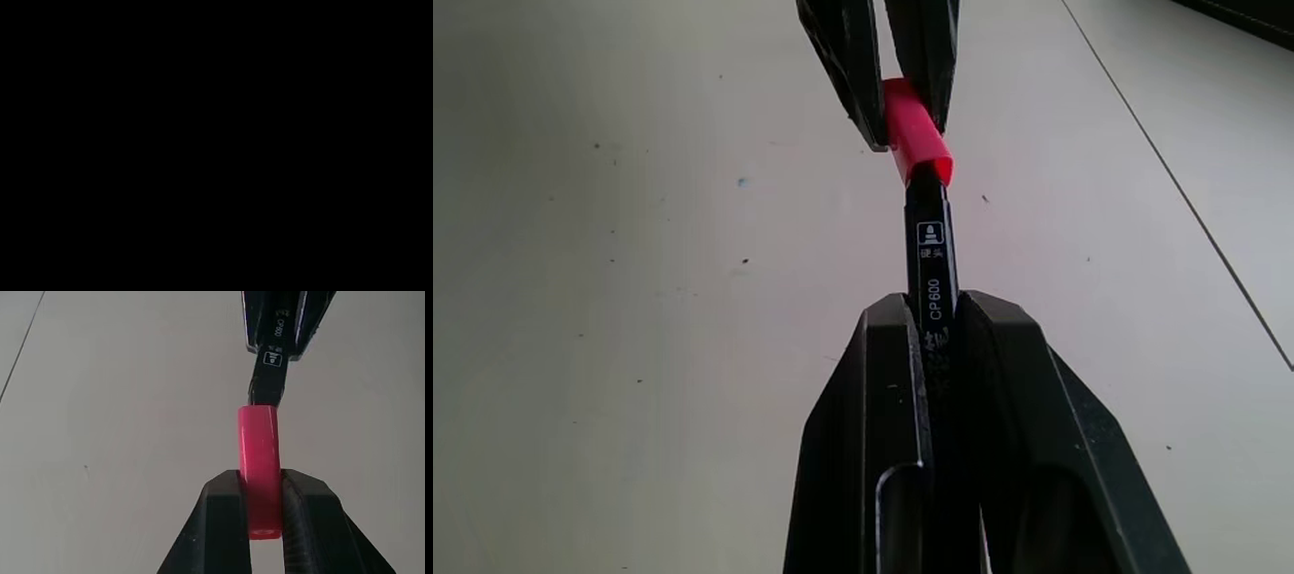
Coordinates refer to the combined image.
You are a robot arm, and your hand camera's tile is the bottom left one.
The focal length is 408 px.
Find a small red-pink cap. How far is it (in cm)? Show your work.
Position in the image: (259, 466)
Endpoints: (256, 405), (264, 539)
Size in the image = sqrt((264 - 256)**2 + (539 - 405)**2) = 134 px
Actual size ~ 3.2 cm
Depth = focal length * actual size / size in the image = 408 * 3.2 / 134 = 9.7 cm
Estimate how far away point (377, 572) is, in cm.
6.5
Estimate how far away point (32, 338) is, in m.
0.30
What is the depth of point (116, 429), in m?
0.22
